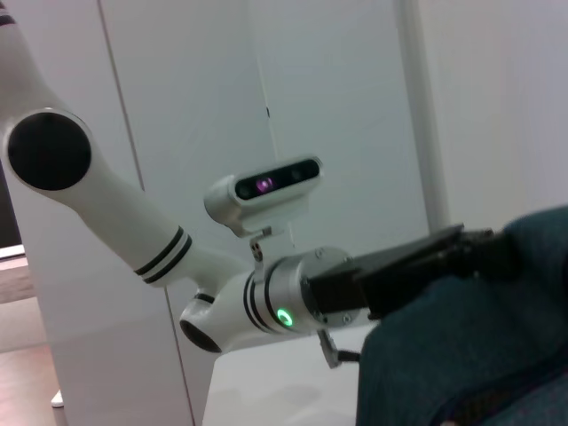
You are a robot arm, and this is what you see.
Determine whether pixel (253, 140) is located at a distance greater than 2 metres from the camera. Answer: no
Checking: how far is pixel (472, 53) from my camera right now? Answer: 1.04 metres
Estimate the camera's range to pixel (183, 112). Answer: 1.34 metres
Along the viewing direction, how far away is pixel (467, 216)? Answer: 1.23 metres
Depth to pixel (375, 43), please. Answer: 1.28 metres
